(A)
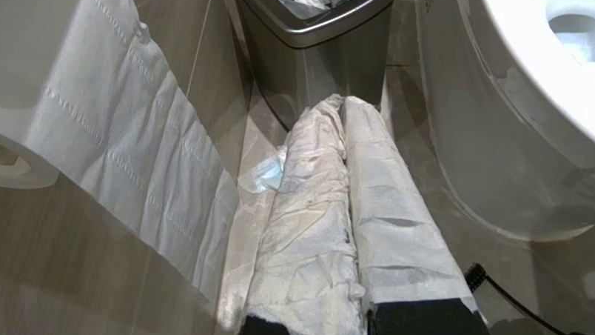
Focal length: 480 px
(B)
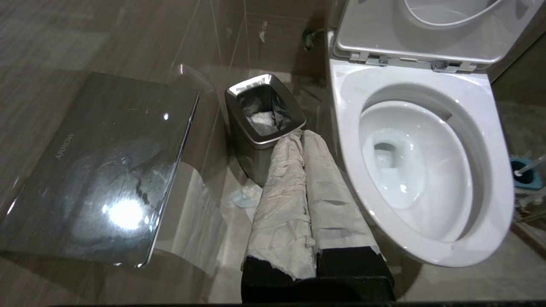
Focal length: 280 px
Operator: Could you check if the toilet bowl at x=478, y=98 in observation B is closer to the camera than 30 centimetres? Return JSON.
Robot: {"answer": false}
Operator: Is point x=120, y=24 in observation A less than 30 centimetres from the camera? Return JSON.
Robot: {"answer": true}
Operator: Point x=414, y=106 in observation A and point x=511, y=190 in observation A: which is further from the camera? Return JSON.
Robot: {"answer": "point x=414, y=106 in observation A"}
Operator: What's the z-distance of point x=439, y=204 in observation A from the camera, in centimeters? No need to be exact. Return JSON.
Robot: {"answer_cm": 80}
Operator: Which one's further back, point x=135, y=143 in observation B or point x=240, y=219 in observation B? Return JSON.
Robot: {"answer": "point x=240, y=219 in observation B"}
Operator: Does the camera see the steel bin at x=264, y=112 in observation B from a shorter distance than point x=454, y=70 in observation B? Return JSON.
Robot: {"answer": false}
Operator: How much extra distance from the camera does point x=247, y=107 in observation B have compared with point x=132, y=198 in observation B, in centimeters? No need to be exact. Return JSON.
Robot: {"answer_cm": 67}
